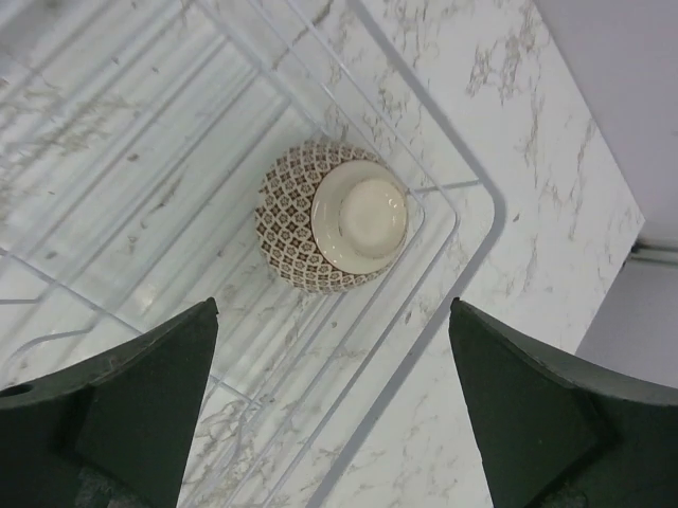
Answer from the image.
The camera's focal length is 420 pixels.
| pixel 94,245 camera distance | 10.4 inches |
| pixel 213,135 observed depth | 11.4 inches |
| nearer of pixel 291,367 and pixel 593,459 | pixel 593,459 |
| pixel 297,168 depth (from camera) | 10.5 inches |
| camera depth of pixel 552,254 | 19.5 inches |
